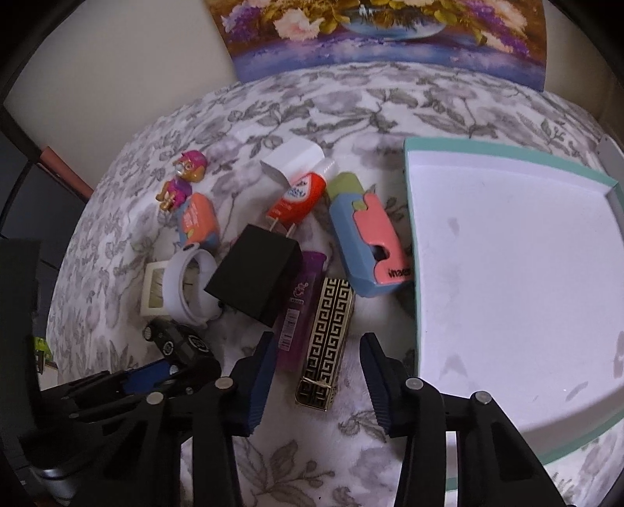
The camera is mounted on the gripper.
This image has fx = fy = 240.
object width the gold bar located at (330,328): 2.0 centimeters
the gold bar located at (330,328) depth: 13.5 centimeters
